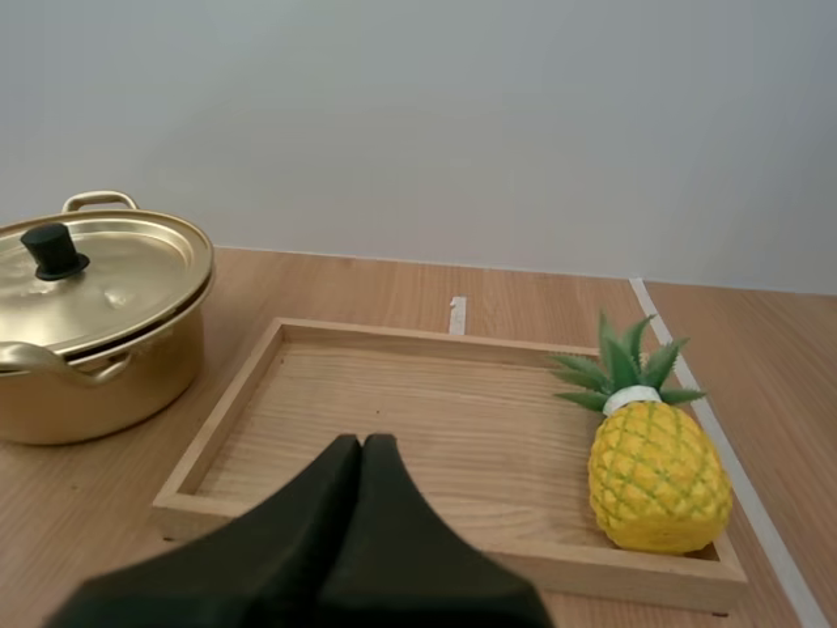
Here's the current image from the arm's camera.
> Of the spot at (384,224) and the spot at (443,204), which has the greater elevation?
The spot at (443,204)
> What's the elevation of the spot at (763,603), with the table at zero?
0.0 in
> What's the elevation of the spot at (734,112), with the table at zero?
6.1 in
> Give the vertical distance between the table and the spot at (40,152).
3.4 in
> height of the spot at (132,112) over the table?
5.0 in
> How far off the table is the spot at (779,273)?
0.8 in
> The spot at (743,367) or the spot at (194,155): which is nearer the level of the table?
The spot at (743,367)
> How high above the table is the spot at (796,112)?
6.2 in
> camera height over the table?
8.9 in
